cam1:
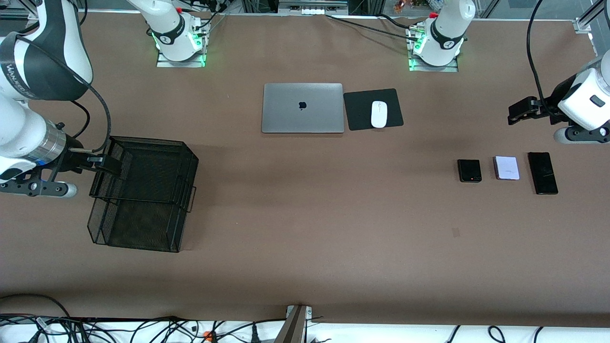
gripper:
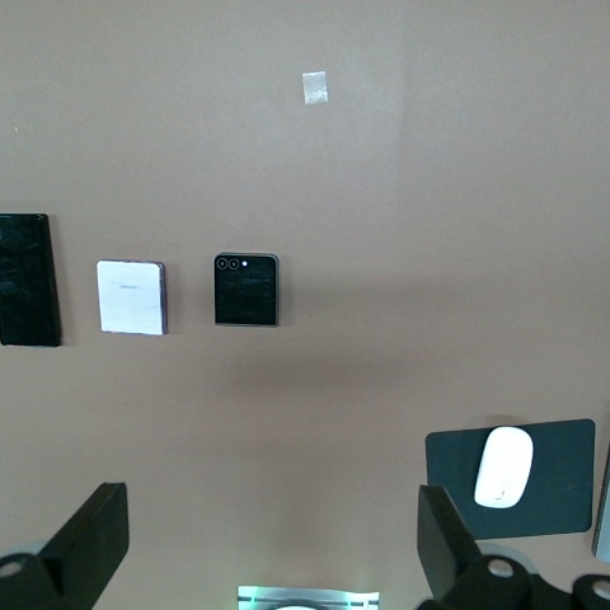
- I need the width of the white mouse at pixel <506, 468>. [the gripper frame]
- approx. 63 mm
